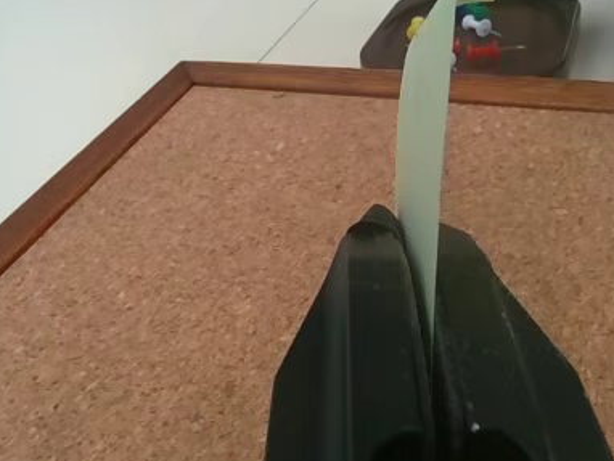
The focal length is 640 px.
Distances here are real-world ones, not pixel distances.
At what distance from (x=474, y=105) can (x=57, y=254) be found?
151mm

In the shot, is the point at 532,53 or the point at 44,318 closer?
the point at 44,318

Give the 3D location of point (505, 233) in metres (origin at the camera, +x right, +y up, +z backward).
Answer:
(0.055, -0.001, -0.174)

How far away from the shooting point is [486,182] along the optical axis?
0.630ft

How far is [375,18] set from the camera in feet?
1.112

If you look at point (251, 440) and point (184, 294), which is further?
point (184, 294)

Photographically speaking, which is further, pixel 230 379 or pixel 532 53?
pixel 532 53

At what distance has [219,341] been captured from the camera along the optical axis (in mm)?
167

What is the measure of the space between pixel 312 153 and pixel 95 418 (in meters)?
0.110

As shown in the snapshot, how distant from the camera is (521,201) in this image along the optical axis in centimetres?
18.2

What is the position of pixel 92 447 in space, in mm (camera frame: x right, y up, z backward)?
(-49, -49, -152)

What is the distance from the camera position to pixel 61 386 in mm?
167

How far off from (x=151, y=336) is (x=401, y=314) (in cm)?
11.8

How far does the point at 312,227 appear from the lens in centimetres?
19.3

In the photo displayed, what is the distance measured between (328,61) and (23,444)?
0.704ft

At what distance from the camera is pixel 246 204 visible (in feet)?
0.683

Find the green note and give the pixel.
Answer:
[433,153]

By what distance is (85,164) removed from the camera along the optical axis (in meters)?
0.244
